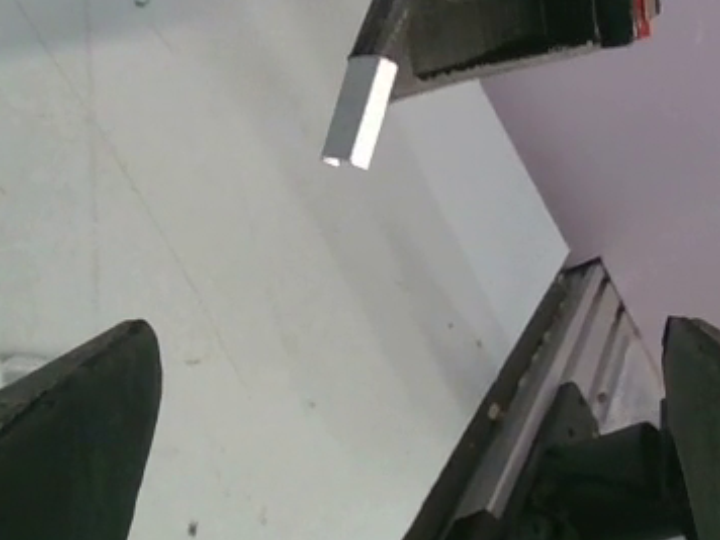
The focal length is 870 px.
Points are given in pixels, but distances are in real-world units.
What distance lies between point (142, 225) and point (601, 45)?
172 mm

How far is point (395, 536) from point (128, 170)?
184 mm

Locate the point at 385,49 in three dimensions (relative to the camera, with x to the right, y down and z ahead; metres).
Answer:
(0.006, -0.054, 0.210)

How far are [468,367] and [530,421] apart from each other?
6.7 cm

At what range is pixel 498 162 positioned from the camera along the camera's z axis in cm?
65.5

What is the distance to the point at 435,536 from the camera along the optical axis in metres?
0.398

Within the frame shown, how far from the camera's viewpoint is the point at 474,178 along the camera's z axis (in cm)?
60.1

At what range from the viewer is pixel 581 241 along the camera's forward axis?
762 millimetres

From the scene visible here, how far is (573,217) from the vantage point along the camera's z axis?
2.487 ft

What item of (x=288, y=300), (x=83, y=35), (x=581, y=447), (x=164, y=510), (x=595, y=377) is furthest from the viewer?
(x=595, y=377)

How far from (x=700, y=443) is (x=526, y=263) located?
495mm

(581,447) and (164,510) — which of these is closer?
(164,510)

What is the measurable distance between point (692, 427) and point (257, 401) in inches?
8.68

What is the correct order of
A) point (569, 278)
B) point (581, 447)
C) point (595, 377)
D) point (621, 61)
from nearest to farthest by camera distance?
point (581, 447) → point (595, 377) → point (621, 61) → point (569, 278)

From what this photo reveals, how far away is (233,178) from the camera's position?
0.376 meters

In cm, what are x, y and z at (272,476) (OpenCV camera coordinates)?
(-3.1, 7.5, 32.3)

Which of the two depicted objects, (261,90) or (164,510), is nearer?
(164,510)

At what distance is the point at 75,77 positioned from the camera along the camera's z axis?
32.1 cm

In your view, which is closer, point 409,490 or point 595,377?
point 409,490

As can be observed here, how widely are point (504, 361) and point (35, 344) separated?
32.2 cm

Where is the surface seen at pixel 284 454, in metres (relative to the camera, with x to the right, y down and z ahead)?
(-0.028, 0.069, 0.333)

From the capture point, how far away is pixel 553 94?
2.378ft

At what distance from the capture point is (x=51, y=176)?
0.966 ft
